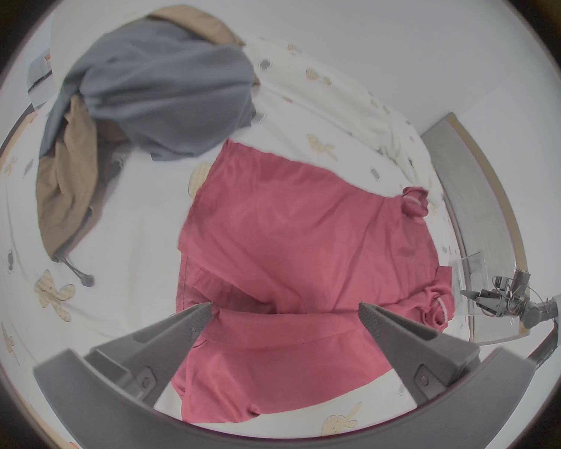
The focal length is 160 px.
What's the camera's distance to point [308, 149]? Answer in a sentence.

I'd estimate 292mm.

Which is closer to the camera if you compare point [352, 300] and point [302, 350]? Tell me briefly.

point [302, 350]

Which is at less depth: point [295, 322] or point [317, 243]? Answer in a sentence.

The closer one is point [295, 322].

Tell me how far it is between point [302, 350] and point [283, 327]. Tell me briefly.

~48mm

